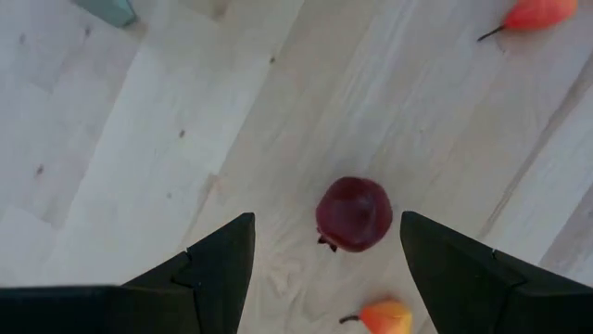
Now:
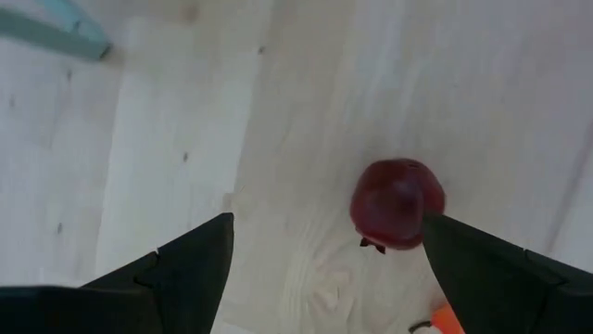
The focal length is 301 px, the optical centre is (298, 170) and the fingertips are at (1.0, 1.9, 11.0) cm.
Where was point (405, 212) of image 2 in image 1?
[360, 222]
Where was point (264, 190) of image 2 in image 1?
[246, 179]
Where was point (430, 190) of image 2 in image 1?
[382, 209]
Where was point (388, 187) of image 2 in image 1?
[351, 200]
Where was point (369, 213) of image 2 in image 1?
[331, 217]
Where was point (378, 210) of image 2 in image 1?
[339, 216]
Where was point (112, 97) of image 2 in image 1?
[125, 64]
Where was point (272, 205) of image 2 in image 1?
[250, 194]
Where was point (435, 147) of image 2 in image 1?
[395, 174]
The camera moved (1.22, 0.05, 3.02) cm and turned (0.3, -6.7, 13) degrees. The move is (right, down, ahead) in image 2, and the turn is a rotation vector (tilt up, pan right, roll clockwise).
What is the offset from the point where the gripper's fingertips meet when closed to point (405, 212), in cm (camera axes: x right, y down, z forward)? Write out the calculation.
In image 1: (360, 222)
Lens distortion: small
With the camera's turn undone = (360, 222) rotated by (-0.3, 6.7, -13) degrees = (408, 206)
Parallax in y = 206 − 212 = -6 px, too small to triangulate
Estimated depth ≈ 14.7 cm
Right of the camera = (x − centre x) × depth ÷ focal length = (405 − 298) × 14.7 ÷ 301 = 5.2 cm
Down from the camera = (y − centre y) × depth ÷ focal length = (212 − 170) × 14.7 ÷ 301 = 2.1 cm
From the fingertips = (right, down, depth) − fingertips = (5.2, 2.1, 14.7) − (1.0, 1.9, 11.0) = (4.2, 0.2, 3.7) cm
If I closed now, would that point be between the fingertips? no
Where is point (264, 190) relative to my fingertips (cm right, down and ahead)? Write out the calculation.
In image 1: (246, 179)
Lens distortion: small
With the camera's turn undone = (246, 179) rotated by (-0.3, 6.7, -13) degrees = (285, 188)
Parallax in x = 285 − 264 = 21 px
Pixels from centre = 285 − 298 = -13 px
Depth = (focal length × move right − pixels from centre × move ahead) ÷ parallax = (301 × 1.22 − (-13) × 3.02) ÷ 21 = (367.22 − (-39.26)) ÷ 21 = 406.48 ÷ 21 = 19.4 cm
Right of the camera = (x − centre x) × depth ÷ focal length = (264 − 298) × 19.4 ÷ 301 = -2.2 cm
Down from the camera = (y − centre y) × depth ÷ focal length = (190 − 170) × 19.4 ÷ 301 = 1.3 cm
From the fingertips = (right, down, depth) − fingertips = (-2.2, 1.3, 19.4) − (1.0, 1.9, 11.0) = (-3.2, -0.6, 8.4) cm
If I closed now, would that point be between the fingertips? no
